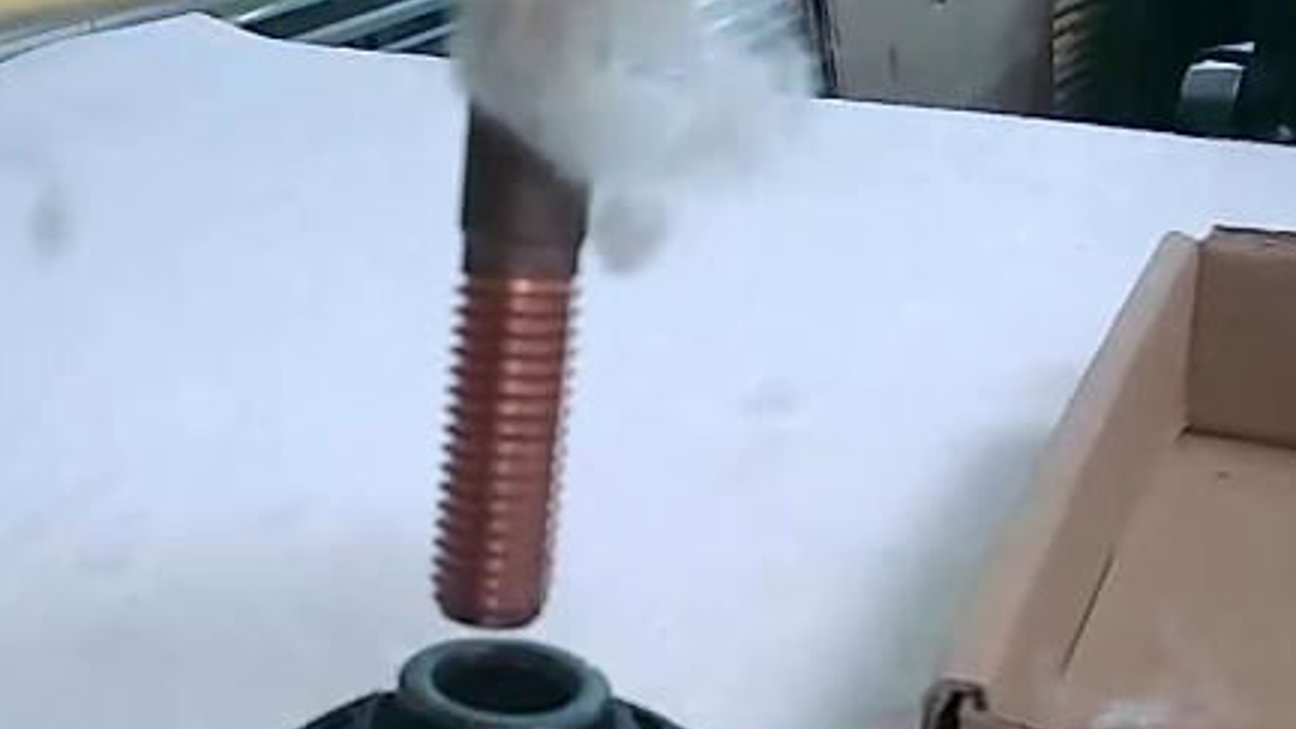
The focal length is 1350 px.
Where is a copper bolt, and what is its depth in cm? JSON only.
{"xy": [526, 220], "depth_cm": 9.2}
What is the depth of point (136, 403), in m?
0.33
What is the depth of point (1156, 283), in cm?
24.5
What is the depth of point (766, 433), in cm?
29.6
